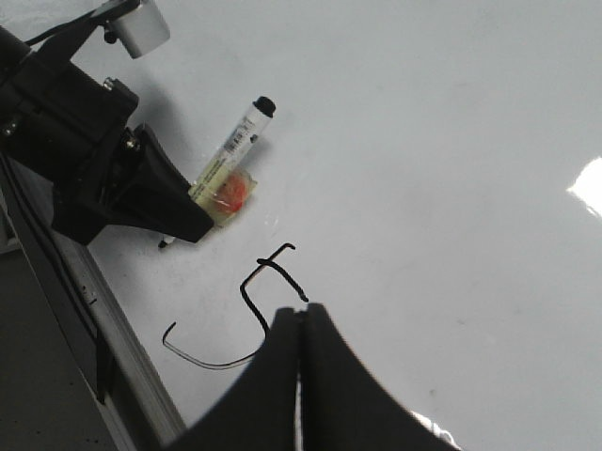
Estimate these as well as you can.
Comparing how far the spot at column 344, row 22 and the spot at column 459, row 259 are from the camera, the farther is the spot at column 344, row 22.
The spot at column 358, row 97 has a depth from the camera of 0.320 meters.
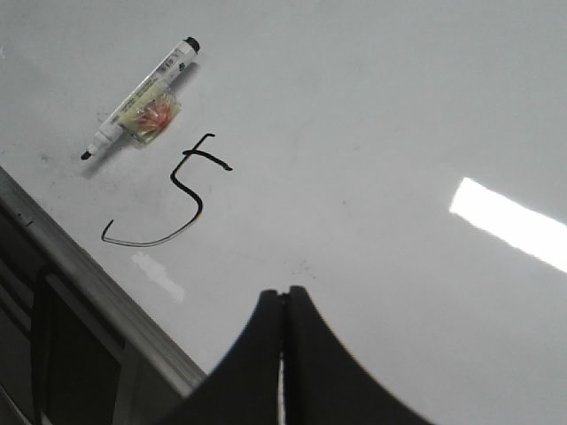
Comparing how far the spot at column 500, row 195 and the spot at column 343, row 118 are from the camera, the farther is the spot at column 343, row 118.
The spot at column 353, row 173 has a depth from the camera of 0.298 meters.
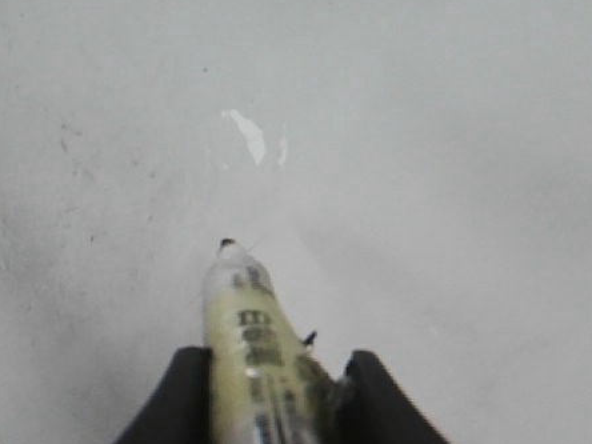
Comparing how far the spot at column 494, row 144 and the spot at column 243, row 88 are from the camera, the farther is the spot at column 243, row 88.
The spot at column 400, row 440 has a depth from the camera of 0.084 meters.
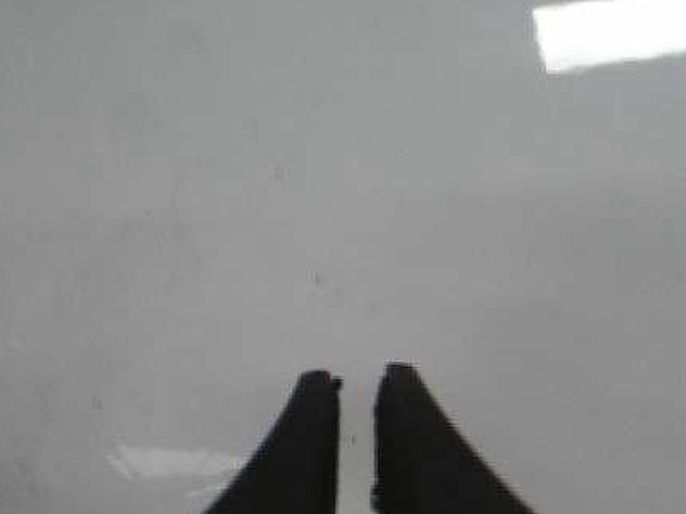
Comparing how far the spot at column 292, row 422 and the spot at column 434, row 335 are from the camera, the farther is the spot at column 434, row 335.
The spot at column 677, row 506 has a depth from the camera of 0.220 meters.
